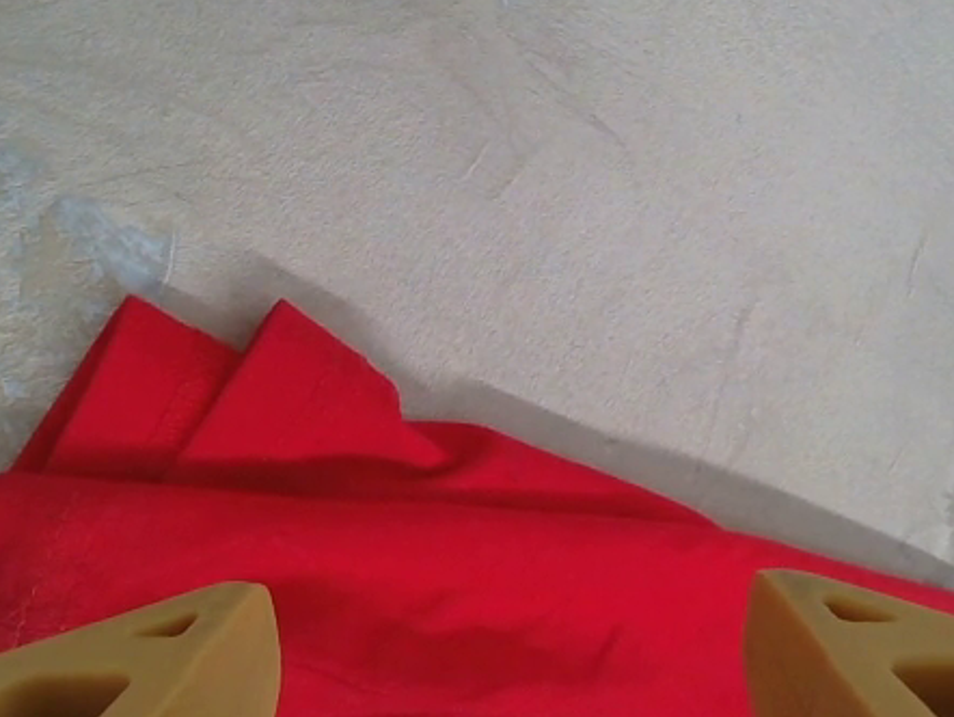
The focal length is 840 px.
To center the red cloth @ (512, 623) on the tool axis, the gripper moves 0.1 inches to the right and 2.9 inches down.
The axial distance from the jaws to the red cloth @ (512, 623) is 2.6 inches.
